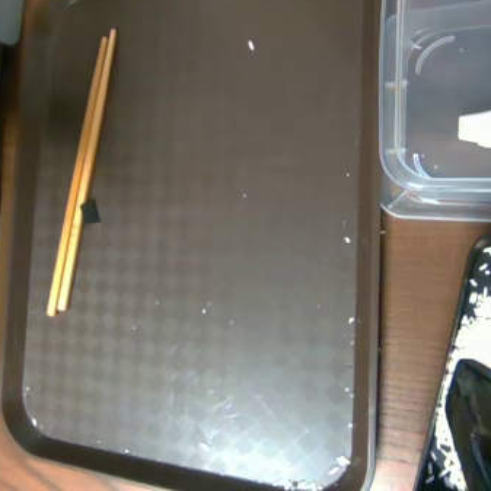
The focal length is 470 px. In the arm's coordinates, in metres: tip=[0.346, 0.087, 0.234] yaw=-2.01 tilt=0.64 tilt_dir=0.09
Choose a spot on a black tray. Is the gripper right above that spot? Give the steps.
Black tray: at (191, 386)
Where the gripper would land: (336, 319)
Offset right in the image ≈ -0.105 m
Offset up in the image ≈ -0.052 m
Image right, in the arm's axes = (cos(yaw), sin(yaw)) = (cos(-2.01), sin(-2.01)) = (-0.425, -0.905)
Image up, in the arm's axes = (-sin(yaw), cos(yaw)) = (0.905, -0.425)
Move = offset right * image right + offset up * image up = -0.105 * (-0.425, -0.905) + (-0.052) * (0.905, -0.425) = (-0.002, 0.117) m
New position = tip + move = (0.346, 0.087) + (-0.002, 0.117) = (0.344, 0.204) m
Length of the move = sqrt((-0.002)^2 + 0.117^2) = 0.117 m
Lined up (within 0.02 m)? 0.117 >= 0.02, so no
